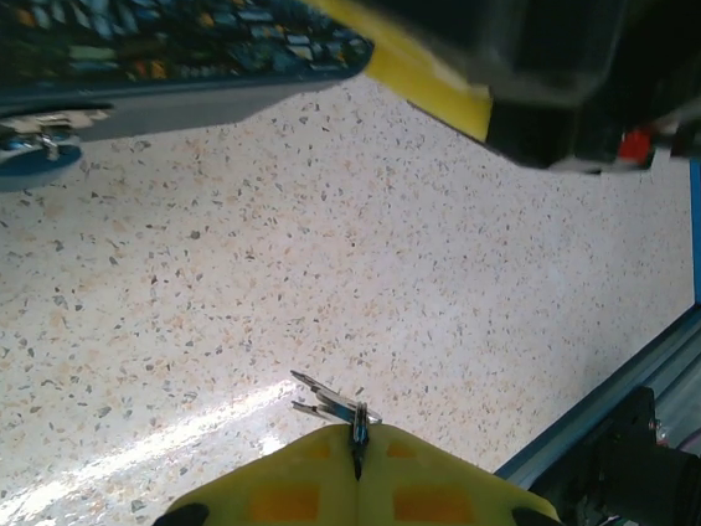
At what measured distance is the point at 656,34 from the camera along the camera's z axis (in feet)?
0.294

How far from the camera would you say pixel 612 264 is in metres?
0.406

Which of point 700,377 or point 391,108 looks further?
point 700,377

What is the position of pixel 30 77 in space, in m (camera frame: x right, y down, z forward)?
(-0.059, -0.034, 0.090)

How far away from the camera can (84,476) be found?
162 millimetres

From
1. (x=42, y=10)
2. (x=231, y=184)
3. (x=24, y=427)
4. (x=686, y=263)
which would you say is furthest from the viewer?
(x=686, y=263)

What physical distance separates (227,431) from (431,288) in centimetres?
13.1

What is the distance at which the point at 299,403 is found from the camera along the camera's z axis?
8.50 inches

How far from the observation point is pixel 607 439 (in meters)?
0.384

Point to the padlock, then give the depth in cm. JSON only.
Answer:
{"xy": [29, 147], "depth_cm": 10.9}

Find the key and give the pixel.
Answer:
(326, 406)

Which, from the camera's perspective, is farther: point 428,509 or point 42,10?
point 42,10

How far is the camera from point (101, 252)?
0.165 m

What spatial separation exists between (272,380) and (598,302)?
0.989ft

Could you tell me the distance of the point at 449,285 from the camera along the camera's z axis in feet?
0.908

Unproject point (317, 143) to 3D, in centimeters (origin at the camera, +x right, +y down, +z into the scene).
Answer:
(-1.5, -5.4, 21.9)

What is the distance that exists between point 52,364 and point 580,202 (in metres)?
0.355

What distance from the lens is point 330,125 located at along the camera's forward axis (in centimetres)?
22.3

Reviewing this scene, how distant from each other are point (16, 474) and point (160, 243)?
87 millimetres
